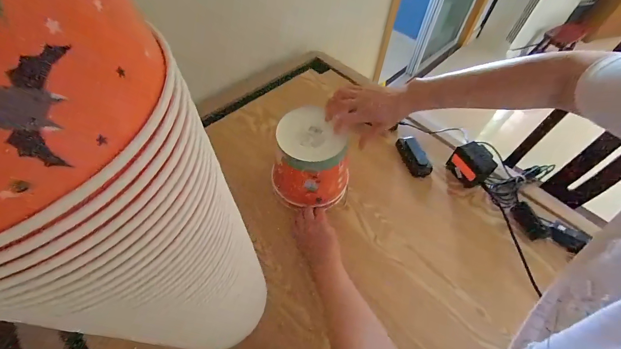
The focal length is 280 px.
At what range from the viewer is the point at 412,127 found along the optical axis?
0.704 meters

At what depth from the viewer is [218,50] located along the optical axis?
2.390ft

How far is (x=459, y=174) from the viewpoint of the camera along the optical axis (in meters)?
0.633

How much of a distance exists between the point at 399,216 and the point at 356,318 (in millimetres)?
216

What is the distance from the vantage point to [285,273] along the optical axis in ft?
1.749

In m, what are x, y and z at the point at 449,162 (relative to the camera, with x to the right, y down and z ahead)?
(0.317, -0.027, 0.649)

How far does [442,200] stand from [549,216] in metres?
0.208

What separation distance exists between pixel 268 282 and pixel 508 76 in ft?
1.671

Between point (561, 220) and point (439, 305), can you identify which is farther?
point (561, 220)

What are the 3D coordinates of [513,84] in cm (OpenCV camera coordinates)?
(29.6, -13.1, 41.5)

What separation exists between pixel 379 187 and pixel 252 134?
0.349m

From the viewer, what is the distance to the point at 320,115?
541mm

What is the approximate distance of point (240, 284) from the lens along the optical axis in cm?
42.8

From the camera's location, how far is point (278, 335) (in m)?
0.473

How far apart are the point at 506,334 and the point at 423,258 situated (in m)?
0.168

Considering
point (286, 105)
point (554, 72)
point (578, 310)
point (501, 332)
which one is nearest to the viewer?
point (578, 310)

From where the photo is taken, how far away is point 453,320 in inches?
19.54

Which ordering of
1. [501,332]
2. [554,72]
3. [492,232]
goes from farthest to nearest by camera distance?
[492,232], [501,332], [554,72]

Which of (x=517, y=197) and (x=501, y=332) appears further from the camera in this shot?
(x=517, y=197)

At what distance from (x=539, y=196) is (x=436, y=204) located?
0.237 m

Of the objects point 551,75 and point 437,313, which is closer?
point 551,75

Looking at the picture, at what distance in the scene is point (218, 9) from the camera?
629mm

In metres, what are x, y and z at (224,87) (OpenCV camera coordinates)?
(-0.248, -0.251, 0.819)
